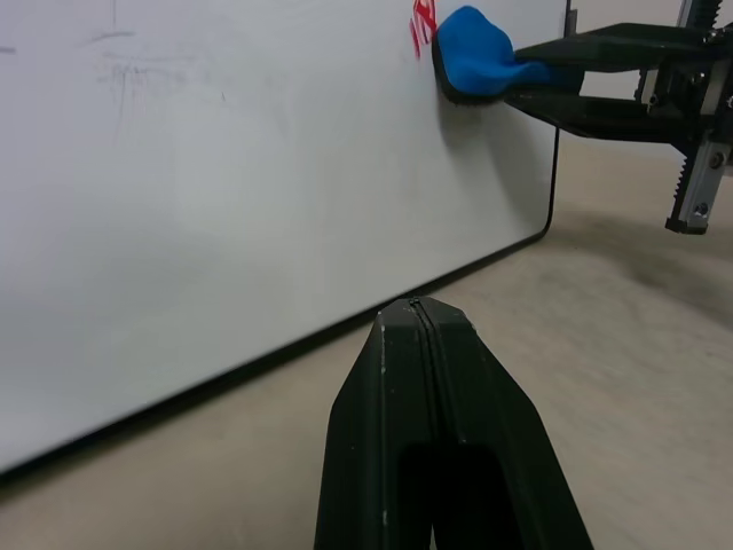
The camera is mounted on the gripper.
The distance between the lens and the spot at (395, 379) is 6.6 cm.
For the spot at (102, 164) versus the spot at (662, 140), closer to the camera is the spot at (102, 164).
In this image, the depth of the spot at (179, 47) is roughly 10.3 cm.
Between the spot at (119, 400) and the spot at (433, 350), the one lying at greater depth is the spot at (119, 400).
The photo places the spot at (24, 111) at a depth of 8.5 cm.
